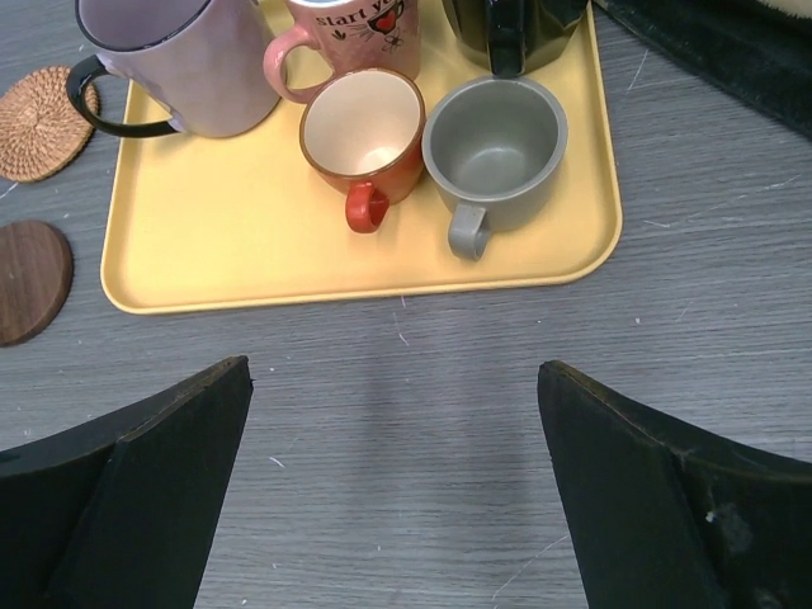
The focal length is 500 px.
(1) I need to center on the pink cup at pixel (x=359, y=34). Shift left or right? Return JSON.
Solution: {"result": "left"}
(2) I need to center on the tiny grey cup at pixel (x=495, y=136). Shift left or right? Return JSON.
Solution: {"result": "right"}
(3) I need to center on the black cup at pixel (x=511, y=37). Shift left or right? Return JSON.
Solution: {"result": "right"}
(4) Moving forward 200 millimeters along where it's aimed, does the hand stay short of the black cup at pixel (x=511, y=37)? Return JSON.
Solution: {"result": false}
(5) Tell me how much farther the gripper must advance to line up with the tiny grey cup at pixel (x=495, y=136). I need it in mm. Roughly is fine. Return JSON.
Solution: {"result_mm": 161}
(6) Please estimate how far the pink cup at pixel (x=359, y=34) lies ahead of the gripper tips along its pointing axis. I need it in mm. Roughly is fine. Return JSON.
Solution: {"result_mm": 179}
